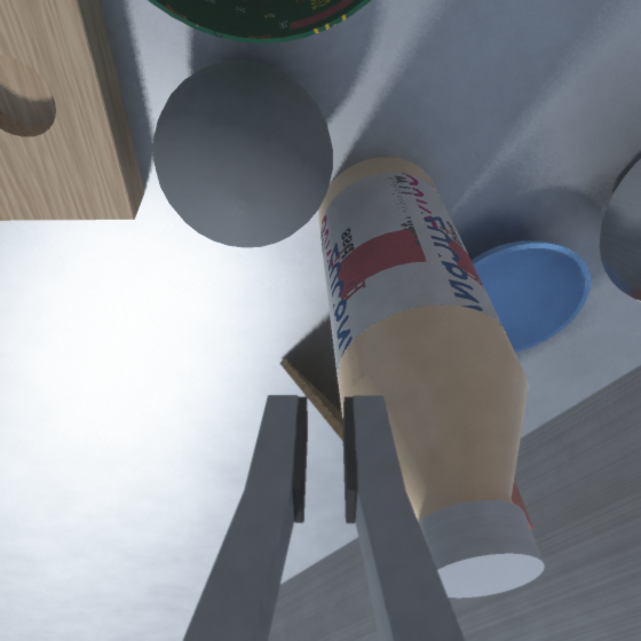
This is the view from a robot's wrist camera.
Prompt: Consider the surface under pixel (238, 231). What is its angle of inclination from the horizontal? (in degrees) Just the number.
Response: 23

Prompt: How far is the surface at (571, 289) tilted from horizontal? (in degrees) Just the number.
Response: 57

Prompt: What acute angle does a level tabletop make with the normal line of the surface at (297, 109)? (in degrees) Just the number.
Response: 24

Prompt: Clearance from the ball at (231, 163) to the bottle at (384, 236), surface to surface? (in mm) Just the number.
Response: 13

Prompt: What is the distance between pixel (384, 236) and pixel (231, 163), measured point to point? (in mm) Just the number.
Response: 61

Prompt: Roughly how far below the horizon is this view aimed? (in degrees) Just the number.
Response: 46

